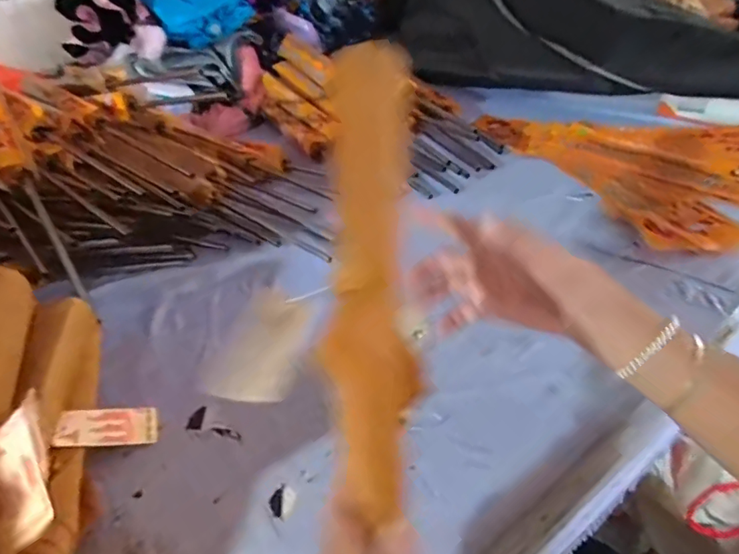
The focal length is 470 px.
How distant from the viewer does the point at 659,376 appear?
321mm

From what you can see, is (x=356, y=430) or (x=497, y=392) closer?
(x=356, y=430)

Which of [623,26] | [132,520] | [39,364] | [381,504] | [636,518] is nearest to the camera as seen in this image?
[381,504]

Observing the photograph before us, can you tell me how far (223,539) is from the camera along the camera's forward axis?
32.6 cm

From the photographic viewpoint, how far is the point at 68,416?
38.6cm

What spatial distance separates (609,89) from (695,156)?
21.7 cm

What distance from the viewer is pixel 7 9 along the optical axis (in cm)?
94.0

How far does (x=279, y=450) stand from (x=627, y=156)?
0.613 meters

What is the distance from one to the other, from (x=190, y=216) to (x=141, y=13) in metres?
0.664

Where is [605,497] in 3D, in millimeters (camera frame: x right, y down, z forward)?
(217, 203, 433)

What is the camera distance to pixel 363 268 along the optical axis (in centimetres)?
26.7

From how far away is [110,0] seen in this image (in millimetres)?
970

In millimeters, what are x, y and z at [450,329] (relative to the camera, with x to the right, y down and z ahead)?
(66, 43, 382)

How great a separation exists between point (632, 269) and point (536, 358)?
0.569 feet

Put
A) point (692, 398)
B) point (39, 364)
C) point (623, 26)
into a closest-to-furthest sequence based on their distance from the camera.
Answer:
point (692, 398) < point (39, 364) < point (623, 26)

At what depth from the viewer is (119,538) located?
33.6cm

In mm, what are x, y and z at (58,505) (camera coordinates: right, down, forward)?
(-216, 159, 328)

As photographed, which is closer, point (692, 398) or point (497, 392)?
point (692, 398)

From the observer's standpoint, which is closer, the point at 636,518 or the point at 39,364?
the point at 39,364

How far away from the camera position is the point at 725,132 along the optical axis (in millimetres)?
696

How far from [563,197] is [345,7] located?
794 mm

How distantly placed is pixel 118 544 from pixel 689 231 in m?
0.612

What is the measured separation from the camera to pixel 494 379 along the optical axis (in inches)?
15.99
